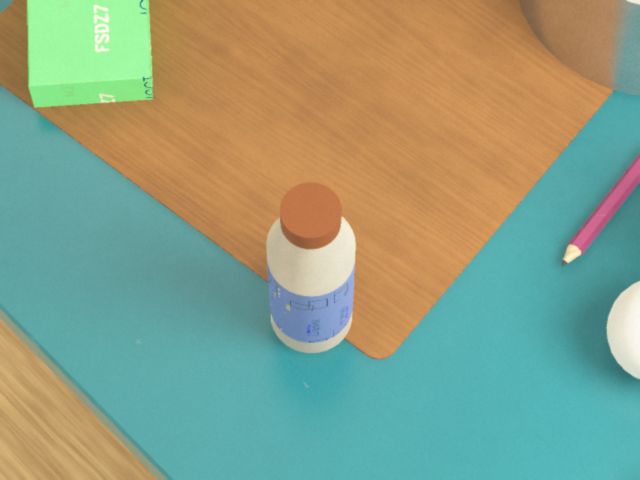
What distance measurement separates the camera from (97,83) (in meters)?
1.001

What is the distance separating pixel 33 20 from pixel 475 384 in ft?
1.083

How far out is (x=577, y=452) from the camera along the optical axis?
93.3 cm

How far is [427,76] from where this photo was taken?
103.0cm

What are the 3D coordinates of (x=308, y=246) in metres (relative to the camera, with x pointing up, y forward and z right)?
(-0.003, 0.849, -0.006)

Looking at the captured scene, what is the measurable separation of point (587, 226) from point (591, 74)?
9.9cm

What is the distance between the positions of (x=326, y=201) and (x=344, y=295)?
0.073 metres

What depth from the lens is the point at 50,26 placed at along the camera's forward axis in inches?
39.90

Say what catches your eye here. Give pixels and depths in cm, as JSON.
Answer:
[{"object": "bottle", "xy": [311, 269], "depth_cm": 86.5}]

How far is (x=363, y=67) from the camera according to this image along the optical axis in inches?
40.64

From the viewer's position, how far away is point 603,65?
3.305ft

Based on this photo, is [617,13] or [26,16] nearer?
[617,13]

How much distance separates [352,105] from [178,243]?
132mm

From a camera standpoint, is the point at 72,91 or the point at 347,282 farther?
the point at 72,91

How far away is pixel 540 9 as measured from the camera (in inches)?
39.97

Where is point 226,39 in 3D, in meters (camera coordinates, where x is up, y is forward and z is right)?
(0.119, 1.040, -0.055)

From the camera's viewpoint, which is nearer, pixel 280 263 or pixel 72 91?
pixel 280 263

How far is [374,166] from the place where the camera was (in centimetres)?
100.4
